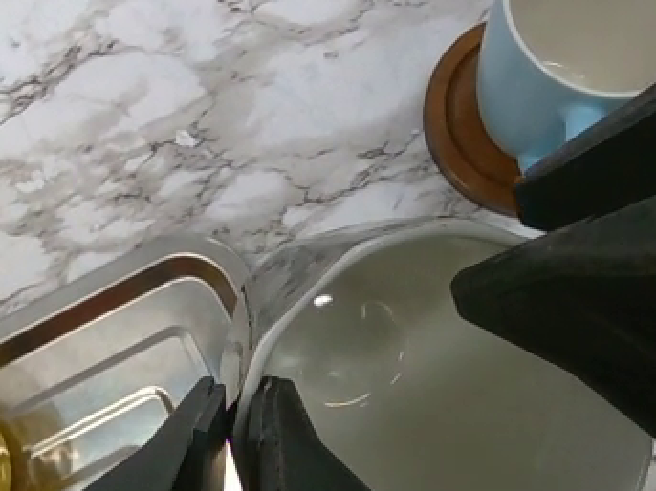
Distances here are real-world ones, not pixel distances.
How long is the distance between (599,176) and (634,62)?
0.738 ft

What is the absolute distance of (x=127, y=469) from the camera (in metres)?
0.09

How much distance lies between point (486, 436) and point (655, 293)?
73 millimetres

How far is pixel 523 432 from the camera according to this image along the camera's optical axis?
0.17 m

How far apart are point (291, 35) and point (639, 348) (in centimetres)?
32.5

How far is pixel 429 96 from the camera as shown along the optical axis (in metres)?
0.39

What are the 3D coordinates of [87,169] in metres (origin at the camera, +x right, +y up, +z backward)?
(-0.129, 0.041, -0.397)

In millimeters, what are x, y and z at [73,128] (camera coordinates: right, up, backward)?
(-138, 63, -404)

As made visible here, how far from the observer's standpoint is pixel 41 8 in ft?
1.39

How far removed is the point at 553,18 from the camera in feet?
1.17

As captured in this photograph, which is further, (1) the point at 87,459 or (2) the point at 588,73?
(2) the point at 588,73

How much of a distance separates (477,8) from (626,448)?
0.31 metres

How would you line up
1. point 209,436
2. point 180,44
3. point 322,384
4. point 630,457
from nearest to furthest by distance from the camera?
point 209,436, point 630,457, point 322,384, point 180,44

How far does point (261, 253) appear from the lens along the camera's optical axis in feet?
1.26

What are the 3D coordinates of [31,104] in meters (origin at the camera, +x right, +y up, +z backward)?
(-0.163, 0.078, -0.408)

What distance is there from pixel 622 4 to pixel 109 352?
28.6 cm

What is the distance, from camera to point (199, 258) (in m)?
0.37

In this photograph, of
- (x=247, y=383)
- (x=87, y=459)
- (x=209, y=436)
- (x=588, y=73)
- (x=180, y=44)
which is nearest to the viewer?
(x=209, y=436)

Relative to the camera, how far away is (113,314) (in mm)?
375

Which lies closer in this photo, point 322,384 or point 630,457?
point 630,457

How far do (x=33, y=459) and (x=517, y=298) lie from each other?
297 mm

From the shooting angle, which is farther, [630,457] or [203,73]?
[203,73]

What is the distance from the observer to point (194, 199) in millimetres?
392
